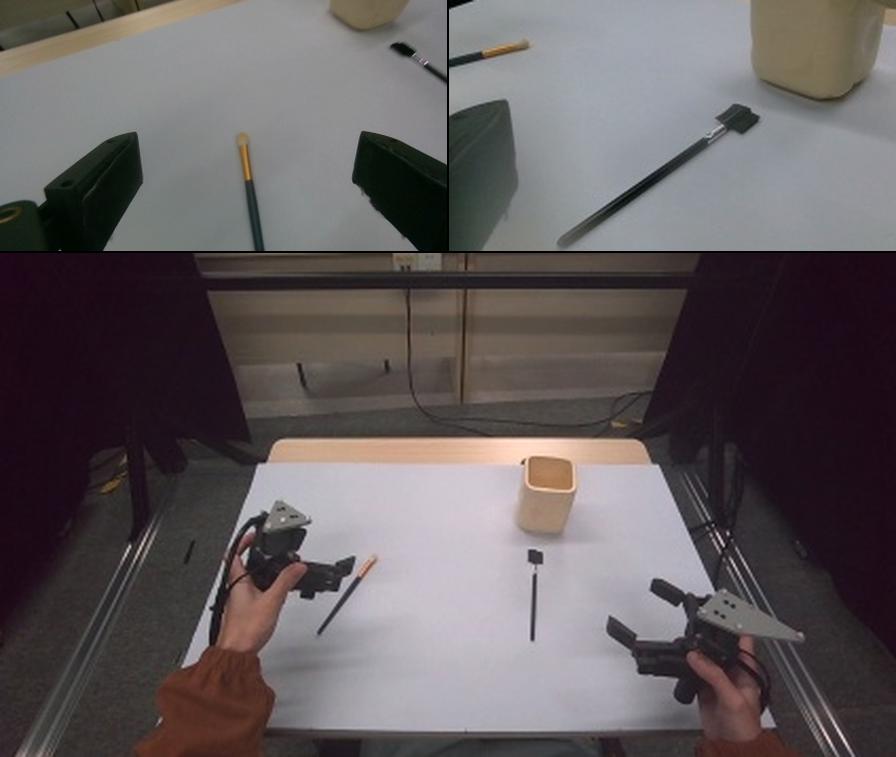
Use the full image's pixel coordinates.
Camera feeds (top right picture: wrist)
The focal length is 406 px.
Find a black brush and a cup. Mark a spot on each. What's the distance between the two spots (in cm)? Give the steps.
Black brush: pixel (653, 179), depth ≈ 25.2 cm
Cup: pixel (820, 11), depth ≈ 26.9 cm
Difference across the image ≈ 15.4 cm
Depth difference = 26.9 − 25.2 = 1.7 cm
Total distance = √(difference across the image² + depth difference²) = √(15.4² + 1.7²) = 15.5 cm
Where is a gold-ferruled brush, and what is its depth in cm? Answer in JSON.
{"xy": [451, 62], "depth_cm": 42.5}
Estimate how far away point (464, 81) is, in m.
0.392
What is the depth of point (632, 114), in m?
0.319
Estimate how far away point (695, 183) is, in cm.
24.8
